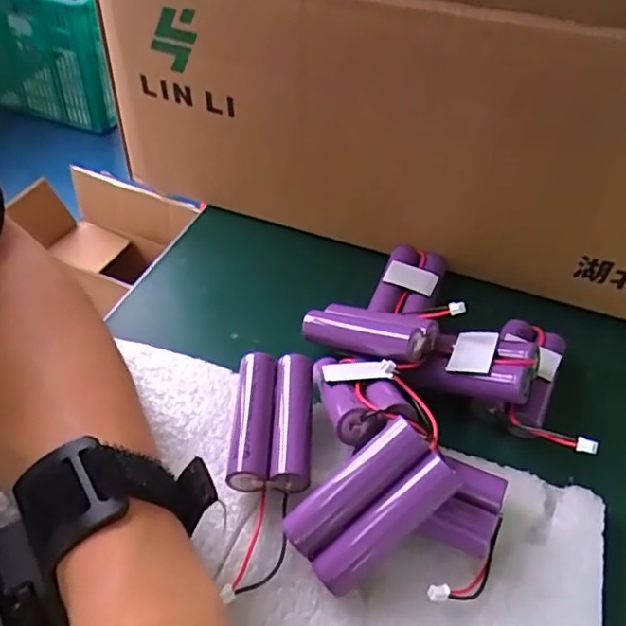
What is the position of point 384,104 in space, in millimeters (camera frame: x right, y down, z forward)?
(45, -132, 375)

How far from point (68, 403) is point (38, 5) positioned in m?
1.783

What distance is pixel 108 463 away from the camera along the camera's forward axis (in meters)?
0.200

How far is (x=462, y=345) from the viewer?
12.25 inches

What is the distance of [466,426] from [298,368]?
0.099 m

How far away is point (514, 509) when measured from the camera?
0.265 m

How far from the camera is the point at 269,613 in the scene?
0.231 metres

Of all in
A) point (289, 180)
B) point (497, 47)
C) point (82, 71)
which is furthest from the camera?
point (82, 71)

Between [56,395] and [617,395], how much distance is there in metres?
0.307

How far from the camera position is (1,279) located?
26.7 centimetres

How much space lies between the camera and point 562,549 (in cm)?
25.4

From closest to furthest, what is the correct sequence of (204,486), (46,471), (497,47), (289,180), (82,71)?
(46,471) → (204,486) → (497,47) → (289,180) → (82,71)

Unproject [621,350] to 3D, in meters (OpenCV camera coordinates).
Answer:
(0.188, 0.023, 0.362)

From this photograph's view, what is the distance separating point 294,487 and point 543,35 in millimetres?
238

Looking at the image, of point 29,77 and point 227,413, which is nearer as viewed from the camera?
point 227,413

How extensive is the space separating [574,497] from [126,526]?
0.646 ft

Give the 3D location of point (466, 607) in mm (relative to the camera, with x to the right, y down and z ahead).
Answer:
(60, 115, 234)

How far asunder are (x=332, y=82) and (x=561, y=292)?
0.632 ft

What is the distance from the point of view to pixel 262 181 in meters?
0.474

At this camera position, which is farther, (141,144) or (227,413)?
(141,144)

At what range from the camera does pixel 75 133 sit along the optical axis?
5.925 ft

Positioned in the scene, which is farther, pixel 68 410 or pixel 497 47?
pixel 497 47

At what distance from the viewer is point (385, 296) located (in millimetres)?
370
